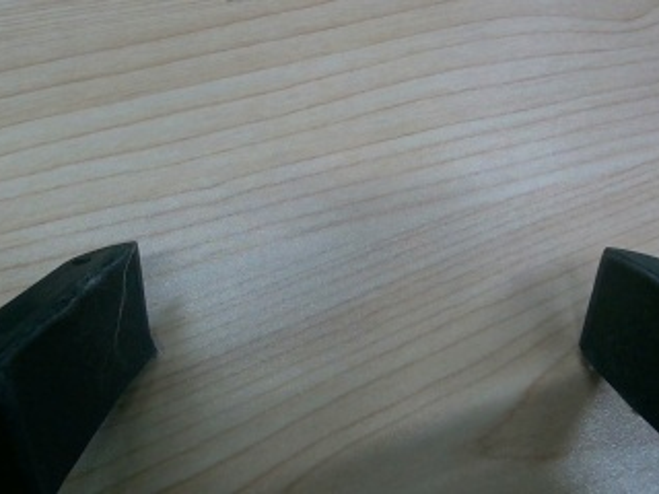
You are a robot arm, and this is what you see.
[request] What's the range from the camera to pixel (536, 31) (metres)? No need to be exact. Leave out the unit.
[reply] 0.14
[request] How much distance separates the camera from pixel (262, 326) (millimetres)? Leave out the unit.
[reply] 99
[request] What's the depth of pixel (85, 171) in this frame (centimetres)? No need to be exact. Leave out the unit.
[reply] 11
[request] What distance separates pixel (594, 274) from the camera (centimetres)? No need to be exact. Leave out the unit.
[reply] 11
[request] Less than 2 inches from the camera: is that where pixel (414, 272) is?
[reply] Nope.
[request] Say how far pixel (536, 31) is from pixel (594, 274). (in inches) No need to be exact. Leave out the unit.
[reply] 3
